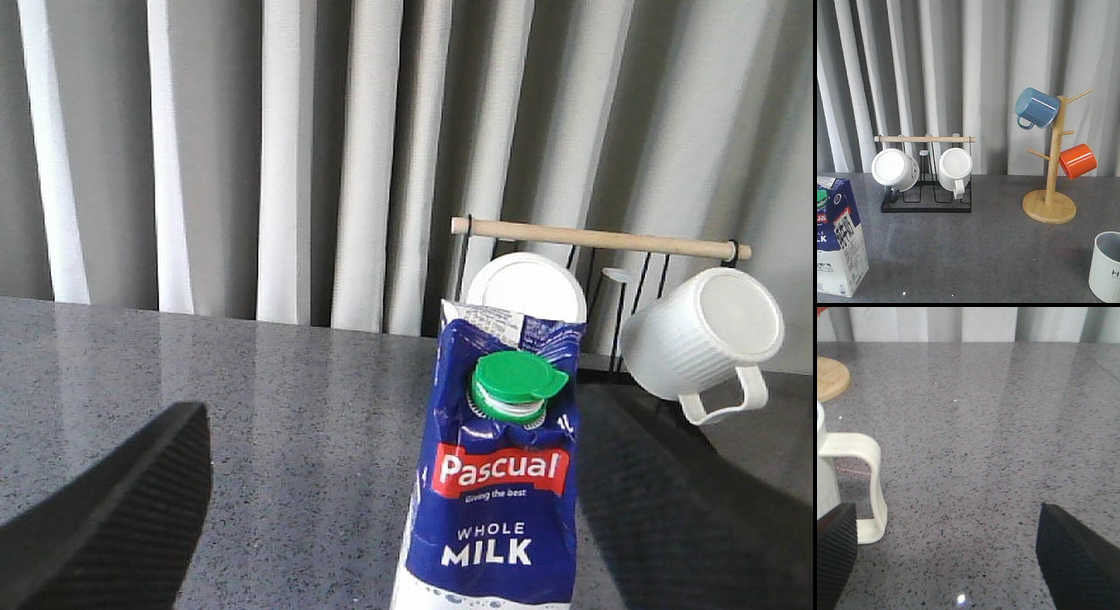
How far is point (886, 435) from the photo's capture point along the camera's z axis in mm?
306

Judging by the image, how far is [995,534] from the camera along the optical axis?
223 millimetres

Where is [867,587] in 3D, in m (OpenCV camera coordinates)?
(-0.060, 0.076, 0.185)

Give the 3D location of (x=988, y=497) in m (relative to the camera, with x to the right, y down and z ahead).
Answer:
(0.016, 0.031, 0.251)

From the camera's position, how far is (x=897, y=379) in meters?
0.408

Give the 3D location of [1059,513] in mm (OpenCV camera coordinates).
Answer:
(30, 18, 107)

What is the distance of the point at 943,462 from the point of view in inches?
11.04

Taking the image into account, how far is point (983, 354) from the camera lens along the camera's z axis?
497mm

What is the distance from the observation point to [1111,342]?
58.7cm

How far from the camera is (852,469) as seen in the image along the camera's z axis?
26.3 centimetres

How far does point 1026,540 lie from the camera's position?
22.2 cm

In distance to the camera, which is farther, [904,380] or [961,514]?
[904,380]

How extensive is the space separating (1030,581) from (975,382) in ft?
0.926

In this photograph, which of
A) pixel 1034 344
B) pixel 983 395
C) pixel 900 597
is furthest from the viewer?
pixel 1034 344

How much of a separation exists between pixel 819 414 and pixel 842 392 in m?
0.234

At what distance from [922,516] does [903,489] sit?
3.2 cm

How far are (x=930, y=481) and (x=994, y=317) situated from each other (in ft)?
1.200

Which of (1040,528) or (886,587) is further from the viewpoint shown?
(886,587)

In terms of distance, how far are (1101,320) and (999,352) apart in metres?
0.209

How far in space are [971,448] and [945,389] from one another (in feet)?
0.416

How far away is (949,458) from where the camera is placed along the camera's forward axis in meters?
0.285

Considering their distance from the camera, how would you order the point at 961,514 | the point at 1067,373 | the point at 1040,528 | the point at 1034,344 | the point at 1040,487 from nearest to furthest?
1. the point at 1040,528
2. the point at 961,514
3. the point at 1040,487
4. the point at 1067,373
5. the point at 1034,344
